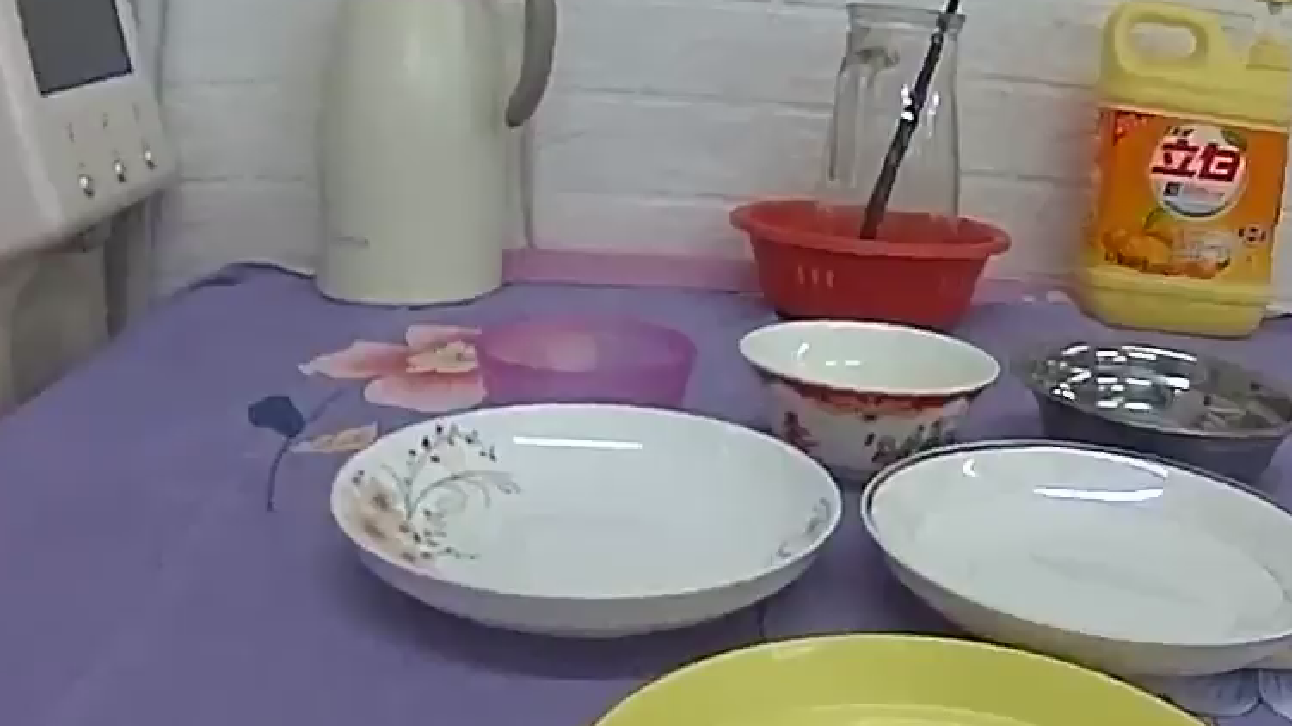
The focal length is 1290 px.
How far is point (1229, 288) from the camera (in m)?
0.891
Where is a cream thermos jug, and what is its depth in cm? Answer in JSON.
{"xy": [429, 93], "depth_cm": 76.7}
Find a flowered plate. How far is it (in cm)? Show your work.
Pixel: (563, 513)
Edge pixels: (334, 520), (836, 520)
Apparent size = 836 - 334 = 502 px
Actual size ≈ 17.5 cm
Depth = focal length · actual size / apparent size = 1290 · 17.5 / 502 = 45.0 cm
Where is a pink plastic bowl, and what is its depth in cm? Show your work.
Pixel: (572, 358)
Edge pixels: (478, 359), (691, 364)
Apparent size = √((691 - 478)² + (364 - 359)²) = 213 px
Actual size ≈ 9.4 cm
Depth = focal length · actual size / apparent size = 1290 · 9.4 / 213 = 56.9 cm
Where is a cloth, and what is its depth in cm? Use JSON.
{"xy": [74, 637], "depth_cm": 36.0}
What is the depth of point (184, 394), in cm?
59.1
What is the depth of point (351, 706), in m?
0.348
